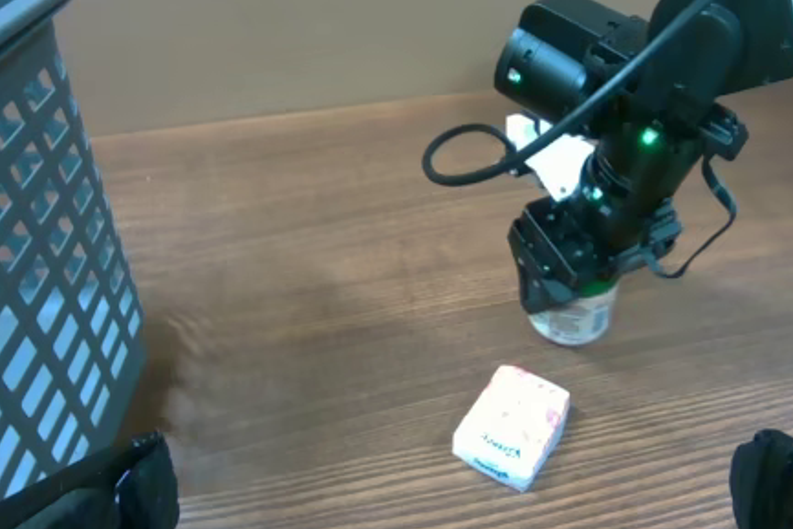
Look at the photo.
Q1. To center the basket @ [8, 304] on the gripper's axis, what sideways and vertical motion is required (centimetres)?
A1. It's 21.4 centimetres left and 7.2 centimetres down in the gripper's frame.

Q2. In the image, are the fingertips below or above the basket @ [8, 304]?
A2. The fingertips appear below the basket @ [8, 304] in the image.

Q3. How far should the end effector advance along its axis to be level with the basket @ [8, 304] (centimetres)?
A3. I'd say 16.6 centimetres.

